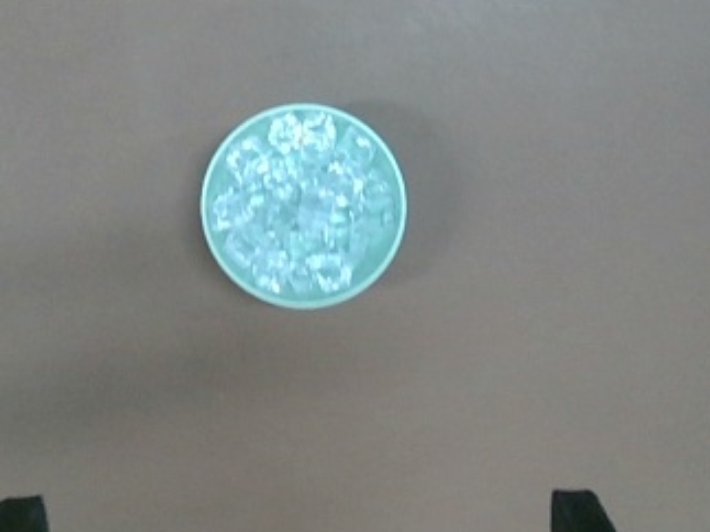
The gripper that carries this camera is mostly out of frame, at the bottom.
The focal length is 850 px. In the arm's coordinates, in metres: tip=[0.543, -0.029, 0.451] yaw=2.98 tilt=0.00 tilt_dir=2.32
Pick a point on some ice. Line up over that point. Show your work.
Ice: pixel (302, 205)
Spot straight below the gripper: (333, 215)
Error right in the image: about -0.020 m
Error up in the image: about 0.007 m
Image right, in the arm's axes = (cos(yaw), sin(yaw)) = (cos(2.98), sin(2.98)) = (-0.987, 0.161)
Image up, in the arm's axes = (-sin(yaw), cos(yaw)) = (-0.161, -0.987)
Move = error right * image right + error up * image up = -0.020 * (-0.987, 0.161) + 0.007 * (-0.161, -0.987) = (0.019, -0.010) m
Target = tip + move = (0.543, -0.029) + (0.019, -0.010) = (0.562, -0.039) m
Length of the move = sqrt(0.019^2 + (-0.010)^2) = 0.021 m
Already lined up (within 0.02 m)? 0.021 >= 0.02, so no
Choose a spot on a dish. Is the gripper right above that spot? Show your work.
Dish: pixel (214, 245)
Spot straight below the gripper: (333, 215)
Error right in the image: about -0.078 m
Error up in the image: about -0.017 m
Image right, in the arm's axes = (cos(yaw), sin(yaw)) = (cos(2.98), sin(2.98)) = (-0.987, 0.161)
Image up, in the arm's axes = (-sin(yaw), cos(yaw)) = (-0.161, -0.987)
Move = error right * image right + error up * image up = -0.078 * (-0.987, 0.161) + (-0.017) * (-0.161, -0.987) = (0.080, 0.004) m
Target = tip + move = (0.543, -0.029) + (0.080, 0.004) = (0.623, -0.025) m
Length of the move = sqrt(0.080^2 + 0.004^2) = 0.080 m
Lined up (within 0.02 m)? 0.080 >= 0.02, so no
